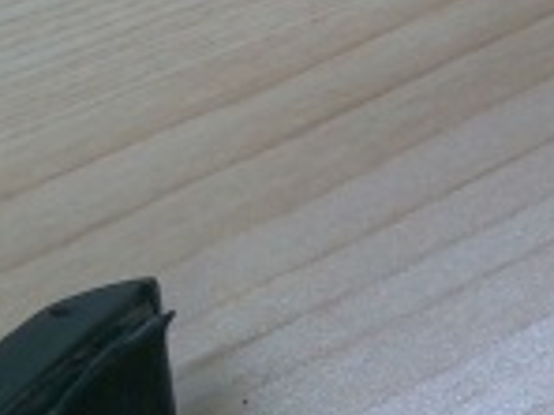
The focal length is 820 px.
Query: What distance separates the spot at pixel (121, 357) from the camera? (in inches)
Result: Close to 3.1 in.
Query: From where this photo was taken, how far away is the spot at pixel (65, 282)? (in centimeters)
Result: Roughly 12.1 cm.
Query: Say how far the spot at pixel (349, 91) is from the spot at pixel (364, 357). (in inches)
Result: That's roughly 1.7 in.
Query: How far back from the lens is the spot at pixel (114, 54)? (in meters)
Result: I'd estimate 0.140 m.
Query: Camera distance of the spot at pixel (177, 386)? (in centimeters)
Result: About 11.0 cm.
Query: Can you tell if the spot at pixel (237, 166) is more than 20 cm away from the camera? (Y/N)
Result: N.
